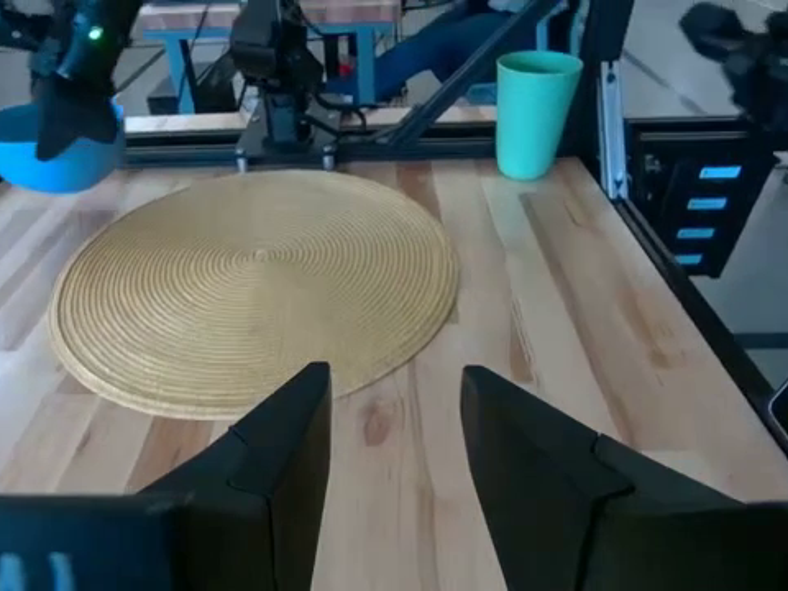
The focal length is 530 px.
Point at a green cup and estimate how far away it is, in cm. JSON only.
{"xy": [537, 73], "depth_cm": 58.9}
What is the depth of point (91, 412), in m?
0.373
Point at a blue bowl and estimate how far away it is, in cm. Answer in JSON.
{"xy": [74, 169], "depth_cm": 54.1}
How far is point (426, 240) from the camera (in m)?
0.525
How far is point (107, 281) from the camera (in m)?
0.490
